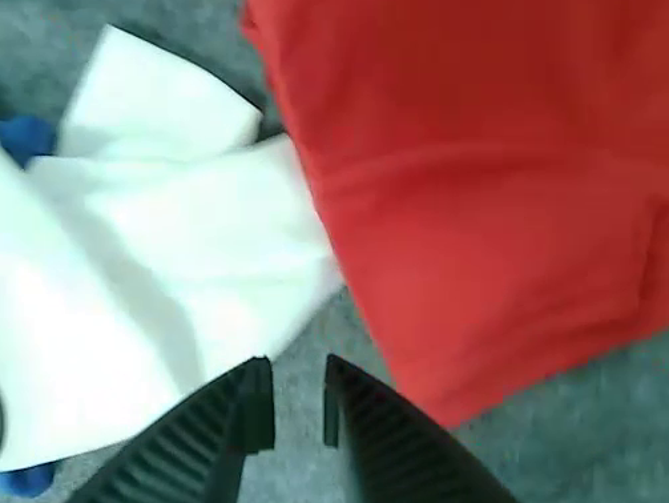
From where the picture was taken, the surface at 418,21 is about 21cm away.
The distance from the camera to the surface at 371,151 comes out to 21cm.
In camera coordinates, the surface at 144,250 has a depth of 20cm.
The straight-line distance between the surface at 144,250 and the surface at 418,21 is 12cm.
distance from the surface at 600,297 to the surface at 549,353 is roughly 3cm
The surface at 514,423 and the surface at 580,103 are 12cm apart.
